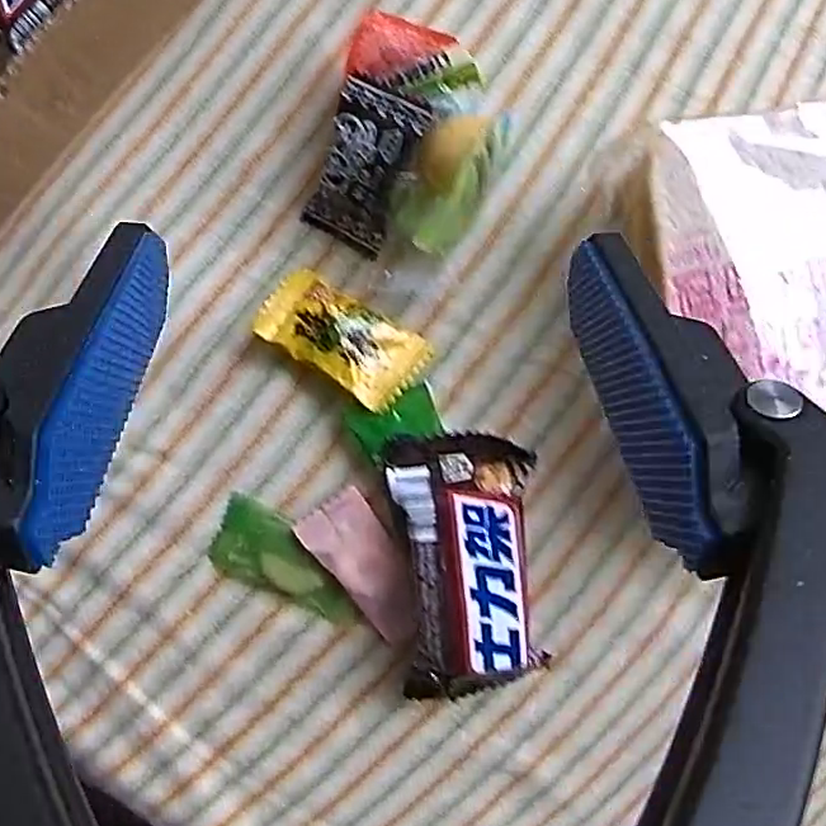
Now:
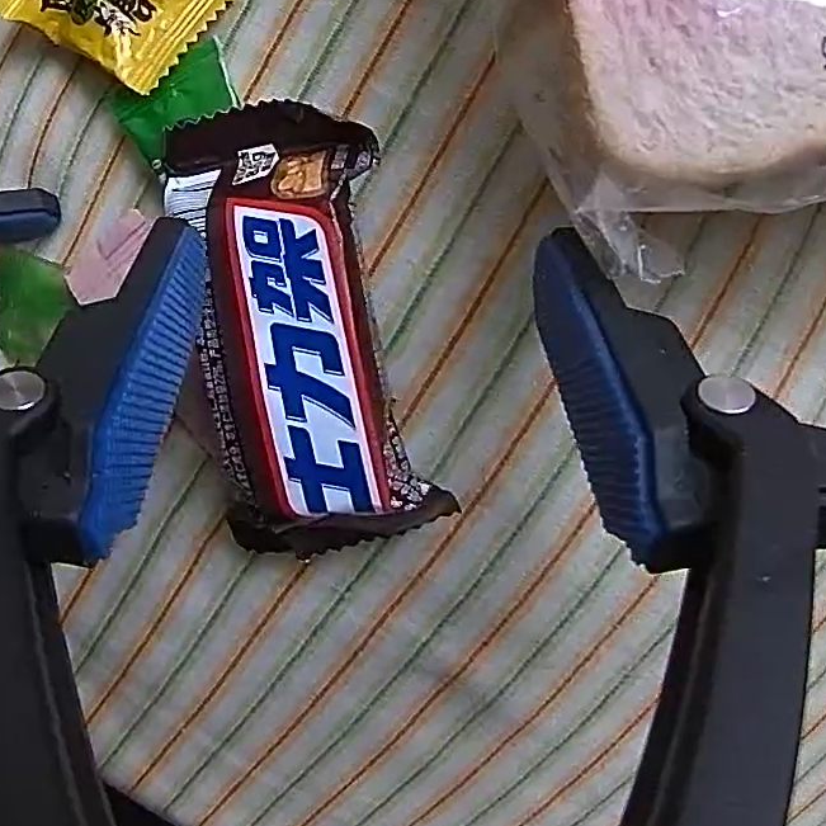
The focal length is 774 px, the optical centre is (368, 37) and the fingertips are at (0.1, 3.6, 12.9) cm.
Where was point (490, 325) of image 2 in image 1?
[578, 563]
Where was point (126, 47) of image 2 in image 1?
[362, 376]
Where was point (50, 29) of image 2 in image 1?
[293, 350]
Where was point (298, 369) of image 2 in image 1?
[489, 590]
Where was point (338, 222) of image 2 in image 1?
[519, 508]
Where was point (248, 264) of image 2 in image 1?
[464, 531]
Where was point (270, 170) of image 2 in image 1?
[471, 473]
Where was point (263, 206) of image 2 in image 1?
[474, 496]
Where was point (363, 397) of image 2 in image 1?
[520, 601]
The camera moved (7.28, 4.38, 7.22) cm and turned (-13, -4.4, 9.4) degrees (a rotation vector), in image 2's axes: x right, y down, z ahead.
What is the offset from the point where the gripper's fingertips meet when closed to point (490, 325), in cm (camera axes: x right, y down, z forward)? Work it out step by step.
In image 1: (578, 563)
Lens distortion: too large to triangulate
Depth by eye: about 12.7 cm
Right of the camera: about 2.1 cm
Down from the camera: about 5.0 cm
Offset = (right, down, depth) - fingertips = (2.1, 5.0, 12.7) - (0.1, 3.6, 12.9) = (2.0, 1.4, -0.2) cm
Between the fingers? maybe
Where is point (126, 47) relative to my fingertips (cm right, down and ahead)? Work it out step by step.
In image 1: (362, 376)
Lens distortion: noticeable, but triangulation still works here
With the camera's turn undone = (362, 376) rotated by (13, 4.4, -9.4) degrees = (458, 176)
Shift in x = 458 - 126 = 332 px
Pixels from centre = 458 - 368 = 90 px
Depth = (focal length * move right - pixels from centre * move ahead) / shift = (774 * 7.28 - 90 * 7.22) / 332 = (5634.72 - 649.8) / 332 = 4984.92 / 332 = 15.0 cm
Right of the camera: about -4.9 cm
Down from the camera: about 0.2 cm
Offset = (right, down, depth) - fingertips = (-4.9, 0.2, 15.0) - (0.1, 3.6, 12.9) = (-5.0, -3.4, 2.1) cm
Between the fingers? no
